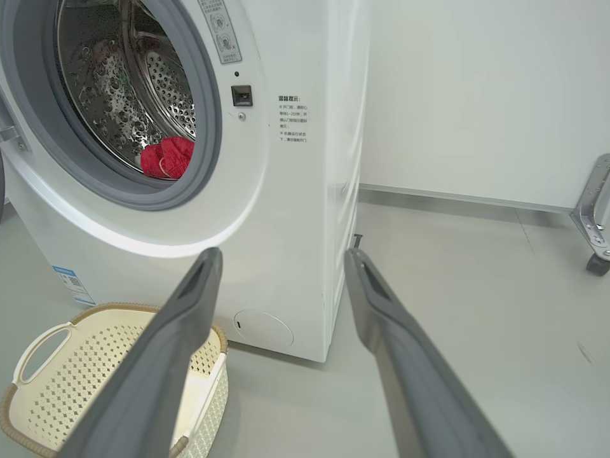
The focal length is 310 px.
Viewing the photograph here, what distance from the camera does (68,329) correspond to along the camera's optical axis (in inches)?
17.69

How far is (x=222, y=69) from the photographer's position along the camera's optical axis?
307mm

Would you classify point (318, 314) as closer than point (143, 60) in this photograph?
Yes

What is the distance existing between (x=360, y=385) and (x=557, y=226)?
0.753 metres

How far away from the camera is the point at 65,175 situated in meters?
0.450

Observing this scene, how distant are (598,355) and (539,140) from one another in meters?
0.472

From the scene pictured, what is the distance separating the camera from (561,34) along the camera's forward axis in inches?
25.58

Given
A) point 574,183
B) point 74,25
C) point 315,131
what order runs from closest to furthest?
point 315,131
point 74,25
point 574,183

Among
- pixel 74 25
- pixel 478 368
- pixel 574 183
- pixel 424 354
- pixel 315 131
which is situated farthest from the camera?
pixel 574 183

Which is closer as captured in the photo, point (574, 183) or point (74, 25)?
point (74, 25)

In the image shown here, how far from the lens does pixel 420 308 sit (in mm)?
670

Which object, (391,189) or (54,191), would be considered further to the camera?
(391,189)

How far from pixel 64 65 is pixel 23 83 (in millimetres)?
79

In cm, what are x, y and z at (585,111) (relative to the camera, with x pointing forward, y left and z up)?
(71.5, -60.8, 25.6)

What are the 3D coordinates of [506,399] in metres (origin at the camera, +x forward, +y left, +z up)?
(0.517, -0.318, -0.270)

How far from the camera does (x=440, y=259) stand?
2.621 feet

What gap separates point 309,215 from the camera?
36.4cm

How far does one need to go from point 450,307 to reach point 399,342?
2.215 ft

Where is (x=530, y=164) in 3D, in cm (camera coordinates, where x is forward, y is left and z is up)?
(81.0, -54.9, 15.8)

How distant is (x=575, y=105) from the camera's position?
2.344 feet

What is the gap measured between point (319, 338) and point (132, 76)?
654mm

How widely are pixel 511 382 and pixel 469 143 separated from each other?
0.546m

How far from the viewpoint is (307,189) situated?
1.125 ft
